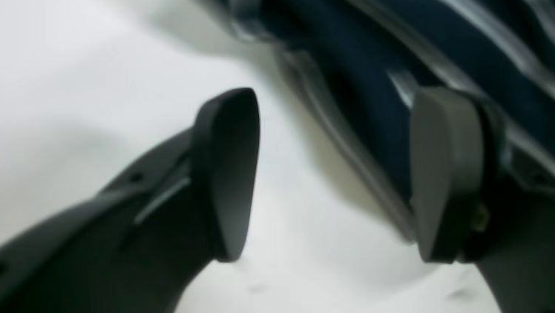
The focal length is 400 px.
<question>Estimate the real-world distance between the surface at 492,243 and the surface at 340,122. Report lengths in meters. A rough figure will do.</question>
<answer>That's roughly 0.13 metres.</answer>
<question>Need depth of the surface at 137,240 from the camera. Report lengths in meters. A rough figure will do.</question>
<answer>Looks like 0.08 metres.</answer>
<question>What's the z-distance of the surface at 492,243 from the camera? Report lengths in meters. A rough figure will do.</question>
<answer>0.08 metres from the camera.</answer>
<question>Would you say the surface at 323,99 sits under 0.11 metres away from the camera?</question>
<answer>no</answer>
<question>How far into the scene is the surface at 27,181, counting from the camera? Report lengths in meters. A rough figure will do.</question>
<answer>The surface at 27,181 sits about 0.22 metres away.</answer>
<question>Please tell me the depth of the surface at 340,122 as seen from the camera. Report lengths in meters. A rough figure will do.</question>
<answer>About 0.20 metres.</answer>
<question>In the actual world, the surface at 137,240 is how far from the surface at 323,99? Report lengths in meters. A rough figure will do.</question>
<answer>Somewhere around 0.14 metres.</answer>
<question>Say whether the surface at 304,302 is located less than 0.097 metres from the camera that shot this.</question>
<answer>no</answer>
